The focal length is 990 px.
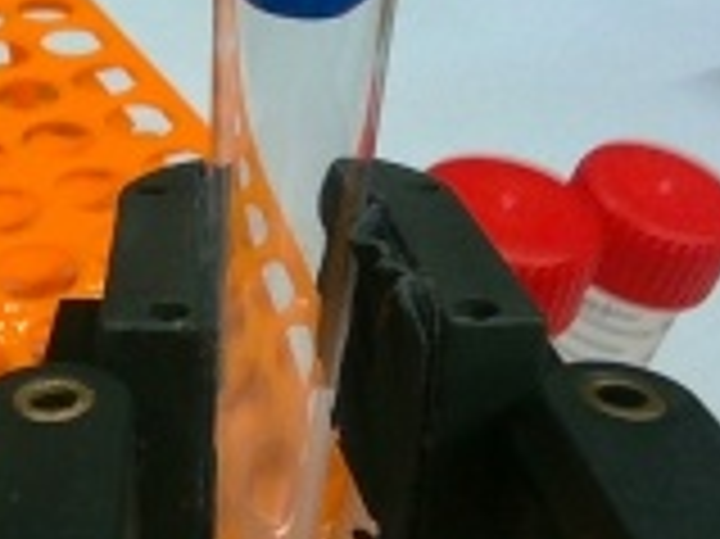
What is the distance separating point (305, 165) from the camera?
7.1cm

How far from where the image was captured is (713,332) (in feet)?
1.009

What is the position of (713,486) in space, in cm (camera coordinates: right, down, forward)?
(2.2, 1.4, 6.8)

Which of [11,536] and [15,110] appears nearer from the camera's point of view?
[11,536]

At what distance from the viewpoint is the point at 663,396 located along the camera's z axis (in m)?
0.078

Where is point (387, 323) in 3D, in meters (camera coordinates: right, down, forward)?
(0.002, 0.004, 0.081)

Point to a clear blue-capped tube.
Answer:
(310, 156)

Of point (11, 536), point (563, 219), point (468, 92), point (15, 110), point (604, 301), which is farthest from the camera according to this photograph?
point (468, 92)

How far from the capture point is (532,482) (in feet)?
0.253

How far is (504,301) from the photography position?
0.258 ft

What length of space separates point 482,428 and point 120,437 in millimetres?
29

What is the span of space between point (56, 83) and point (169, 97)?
31mm

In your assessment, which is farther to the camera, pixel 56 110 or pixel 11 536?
pixel 56 110

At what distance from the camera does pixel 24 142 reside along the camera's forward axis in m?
0.235

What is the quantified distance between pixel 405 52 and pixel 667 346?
0.557 feet

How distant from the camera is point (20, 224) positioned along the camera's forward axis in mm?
212

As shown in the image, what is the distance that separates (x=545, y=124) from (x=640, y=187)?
26.3 cm

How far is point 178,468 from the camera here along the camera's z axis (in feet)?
0.266
